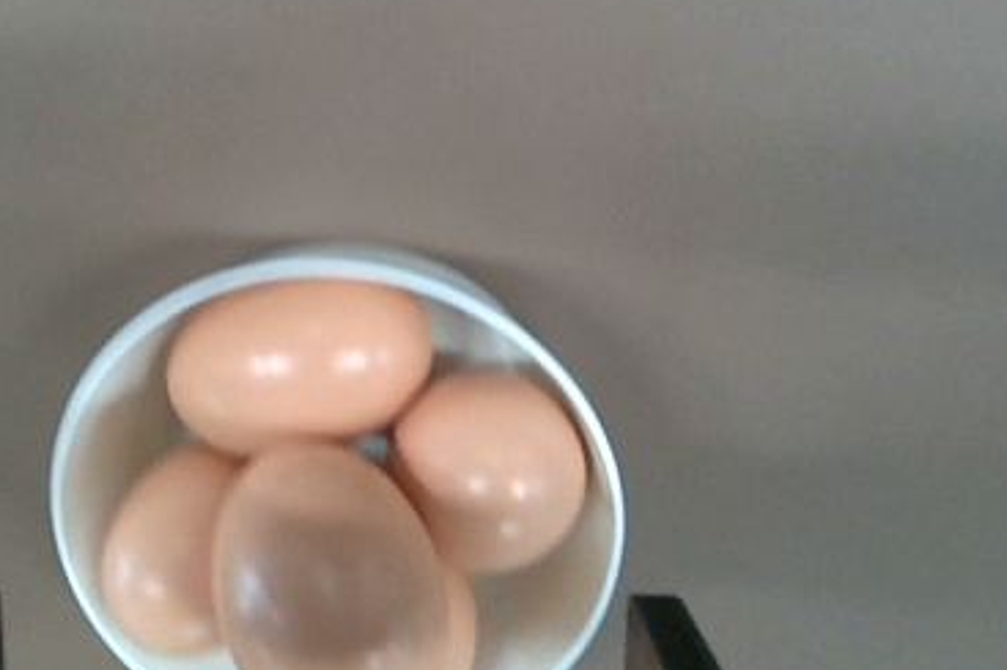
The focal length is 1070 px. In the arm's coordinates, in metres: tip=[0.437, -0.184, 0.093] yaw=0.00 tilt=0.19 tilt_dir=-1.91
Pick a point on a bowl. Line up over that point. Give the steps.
Bowl: at (541, 610)
Spot straight below the gripper: (350, 467)
Offset right in the image ≈ 0.040 m
Offset up in the image ≈ -0.045 m
Image right, in the arm's axes = (cos(yaw), sin(yaw)) = (cos(0.00), sin(0.00)) = (1.000, 0.000)
Image up, in the arm's axes = (-sin(yaw), cos(yaw)) = (0.000, 1.000)
Move = offset right · image right + offset up · image up = 0.040 · (1.000, 0.000) + (-0.045) · (0.000, 1.000) = (0.040, -0.045) m
Target = tip + move = (0.437, -0.184) + (0.040, -0.045) = (0.477, -0.229) m
Distance to move = √(0.040² + (-0.045)²) = 0.060 m
Lined up before the move (within 0.02 m)? 0.060 ≥ 0.02, so no
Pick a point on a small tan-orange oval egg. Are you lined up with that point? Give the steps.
Small tan-orange oval egg: at (292, 361)
Spot straight below the gripper: (350, 467)
Offset right in the image ≈ -0.013 m
Offset up in the image ≈ 0.016 m
Image right, in the arm's axes = (cos(yaw), sin(yaw)) = (cos(0.00), sin(0.00)) = (1.000, 0.000)
Image up, in the arm's axes = (-sin(yaw), cos(yaw)) = (0.000, 1.000)
Move = offset right · image right + offset up · image up = -0.013 · (1.000, 0.000) + 0.016 · (0.000, 1.000) = (-0.013, 0.016) m
Target = tip + move = (0.437, -0.184) + (-0.013, 0.016) = (0.424, -0.168) m
Distance to move = √((-0.013)² + 0.016²) = 0.021 m
Lined up (within 0.02 m)? 0.021 ≥ 0.02, so no
